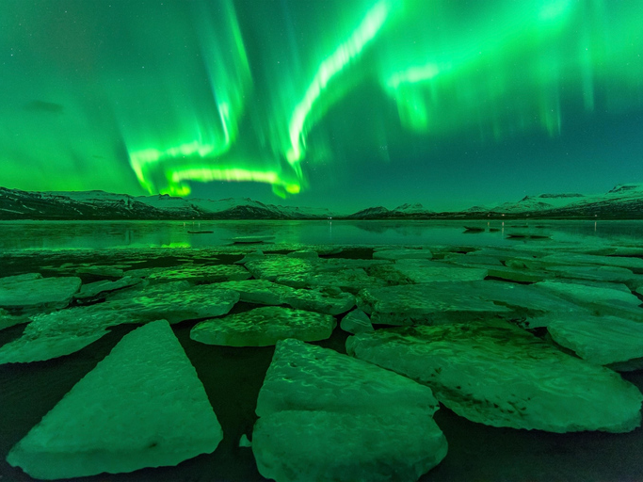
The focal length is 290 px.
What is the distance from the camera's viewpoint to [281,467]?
1.63m

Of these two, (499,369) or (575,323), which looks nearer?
(499,369)

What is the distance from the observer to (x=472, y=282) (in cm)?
551

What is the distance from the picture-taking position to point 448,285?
5.32m

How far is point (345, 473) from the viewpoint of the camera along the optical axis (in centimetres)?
158

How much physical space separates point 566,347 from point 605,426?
1.43 m

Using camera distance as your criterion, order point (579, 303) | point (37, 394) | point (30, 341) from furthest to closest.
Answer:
point (579, 303) → point (30, 341) → point (37, 394)

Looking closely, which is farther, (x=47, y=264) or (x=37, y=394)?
(x=47, y=264)

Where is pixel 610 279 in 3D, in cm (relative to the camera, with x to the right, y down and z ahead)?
(607, 82, 607)

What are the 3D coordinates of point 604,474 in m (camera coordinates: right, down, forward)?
(1.62, 1.34, 1.64)

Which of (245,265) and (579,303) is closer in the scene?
(579,303)

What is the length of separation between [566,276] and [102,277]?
11.0 metres

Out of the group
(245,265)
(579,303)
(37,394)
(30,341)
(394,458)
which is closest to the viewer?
(394,458)

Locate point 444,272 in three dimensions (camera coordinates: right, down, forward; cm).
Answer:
(290, 76, 674)

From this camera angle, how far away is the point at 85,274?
286 inches

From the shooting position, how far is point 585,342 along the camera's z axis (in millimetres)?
3044

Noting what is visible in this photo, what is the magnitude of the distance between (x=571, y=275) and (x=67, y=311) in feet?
31.3

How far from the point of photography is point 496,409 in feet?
7.01

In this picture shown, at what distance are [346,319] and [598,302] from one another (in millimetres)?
3793

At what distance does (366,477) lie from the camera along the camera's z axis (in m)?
1.58

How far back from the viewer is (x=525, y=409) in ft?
6.91

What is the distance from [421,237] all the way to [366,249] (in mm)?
10508

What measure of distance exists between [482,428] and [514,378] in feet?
1.99
